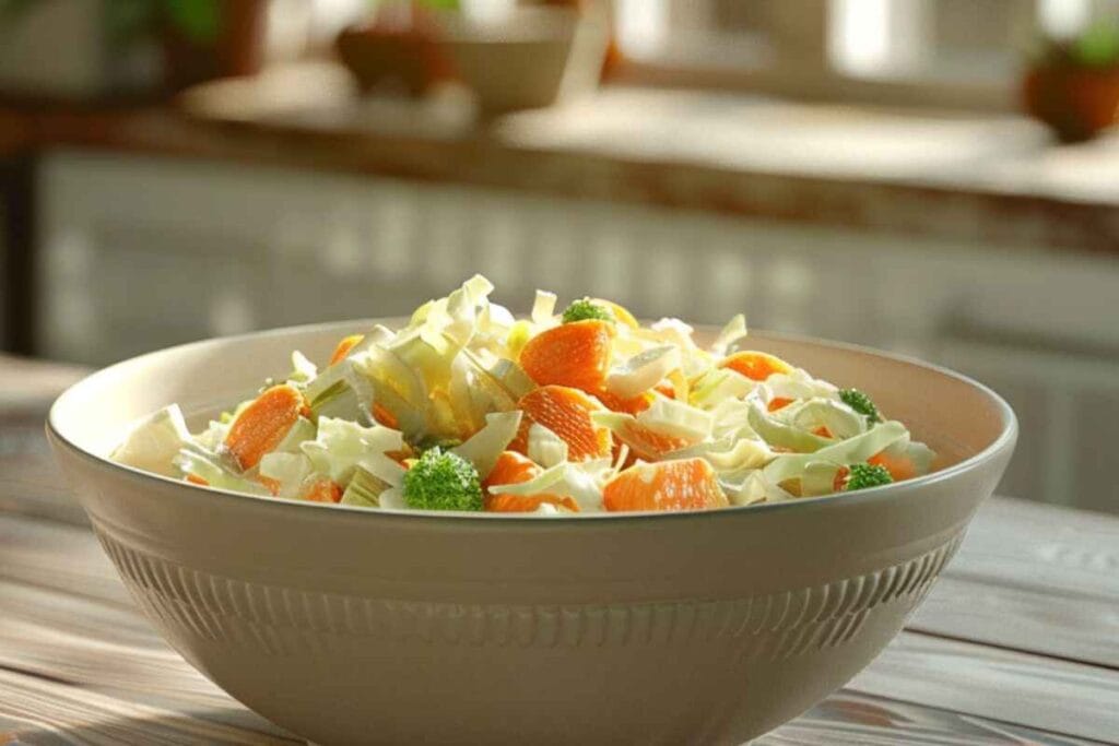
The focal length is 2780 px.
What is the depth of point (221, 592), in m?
0.699
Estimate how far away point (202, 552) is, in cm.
69.4
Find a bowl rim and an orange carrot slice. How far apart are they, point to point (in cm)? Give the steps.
Bowl rim: at (529, 518), depth ≈ 66.3 cm
Orange carrot slice: at (664, 486), depth ≈ 70.3 cm
Gap across the image ≈ 3.4 cm
Depth gap = 70.3 - 66.3 = 4.0 cm
Distance = sqrt(gap across the image^2 + depth gap^2) = sqrt(3.4^2 + 4.0^2) = 5.2 cm
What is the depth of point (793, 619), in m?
0.699
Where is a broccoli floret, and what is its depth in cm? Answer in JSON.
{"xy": [442, 483], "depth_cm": 70.6}
